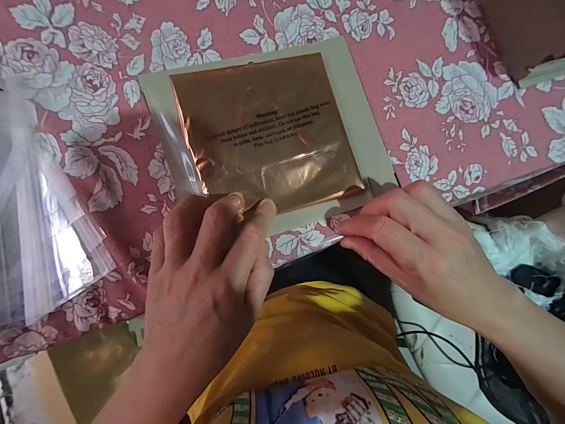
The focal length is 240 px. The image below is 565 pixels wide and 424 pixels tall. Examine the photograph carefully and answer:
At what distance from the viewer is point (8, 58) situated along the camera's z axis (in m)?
0.203

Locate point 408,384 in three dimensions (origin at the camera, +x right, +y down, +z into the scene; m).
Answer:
(0.100, 0.138, 0.191)

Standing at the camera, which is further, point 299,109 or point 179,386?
point 299,109

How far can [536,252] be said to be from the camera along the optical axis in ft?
1.792

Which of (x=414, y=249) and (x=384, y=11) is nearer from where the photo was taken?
(x=414, y=249)

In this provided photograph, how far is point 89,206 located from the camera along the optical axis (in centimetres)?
19.1

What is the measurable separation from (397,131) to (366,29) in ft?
0.356

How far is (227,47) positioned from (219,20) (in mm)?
28

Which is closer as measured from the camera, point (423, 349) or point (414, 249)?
point (414, 249)

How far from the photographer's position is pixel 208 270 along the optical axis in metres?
0.158

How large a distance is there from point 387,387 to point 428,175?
0.185 meters

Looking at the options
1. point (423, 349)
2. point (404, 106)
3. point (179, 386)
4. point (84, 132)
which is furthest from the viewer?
point (423, 349)

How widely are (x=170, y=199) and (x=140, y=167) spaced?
3.7 cm

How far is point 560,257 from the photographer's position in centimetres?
51.6

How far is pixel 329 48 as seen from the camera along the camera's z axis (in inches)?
9.10

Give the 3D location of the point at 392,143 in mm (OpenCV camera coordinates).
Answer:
(105, -65, 228)

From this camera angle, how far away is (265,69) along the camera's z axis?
21.3 centimetres

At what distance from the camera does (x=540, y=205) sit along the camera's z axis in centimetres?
75.4

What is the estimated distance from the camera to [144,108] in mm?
212

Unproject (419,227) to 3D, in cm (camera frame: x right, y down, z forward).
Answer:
(9.6, 1.1, 16.7)

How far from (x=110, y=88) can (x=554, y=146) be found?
0.429 m

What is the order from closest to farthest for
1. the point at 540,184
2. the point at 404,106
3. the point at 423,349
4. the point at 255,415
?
the point at 255,415 < the point at 404,106 < the point at 540,184 < the point at 423,349

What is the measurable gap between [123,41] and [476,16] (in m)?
0.347
